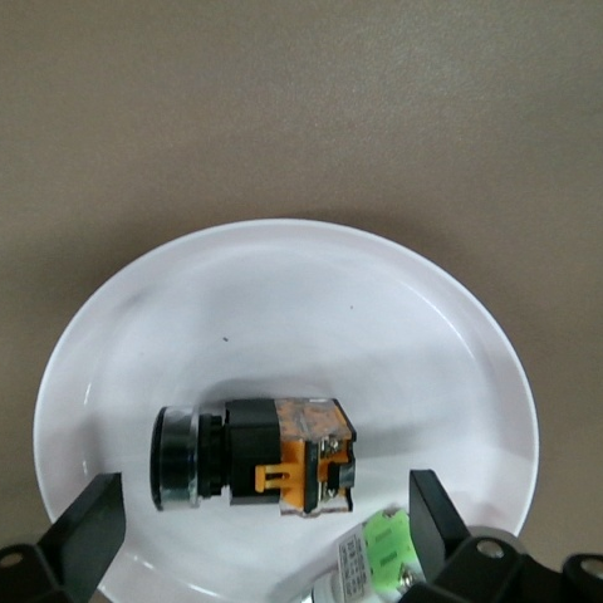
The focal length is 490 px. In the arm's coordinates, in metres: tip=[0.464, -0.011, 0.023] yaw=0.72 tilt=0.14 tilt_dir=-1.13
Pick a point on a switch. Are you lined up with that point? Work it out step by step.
Switch: pixel (258, 455)
Going straight down, the gripper lands at: (265, 480)
Error right in the image: about -0.001 m
Error up in the image: about 0.012 m
Image right, in the arm's axes = (cos(yaw), sin(yaw)) = (cos(0.72), sin(0.72)) = (0.752, 0.659)
Image up, in the arm's axes = (-sin(yaw), cos(yaw)) = (-0.659, 0.752)
Move = error right * image right + error up * image up = -0.001 * (0.752, 0.659) + 0.012 * (-0.659, 0.752) = (-0.009, 0.008) m
New position = tip + move = (0.464, -0.011) + (-0.009, 0.008) = (0.455, -0.003) m
Length of the move = sqrt((-0.009)^2 + 0.008^2) = 0.012 m
Lined up (within 0.02 m)? 0.012 < 0.02, so yes
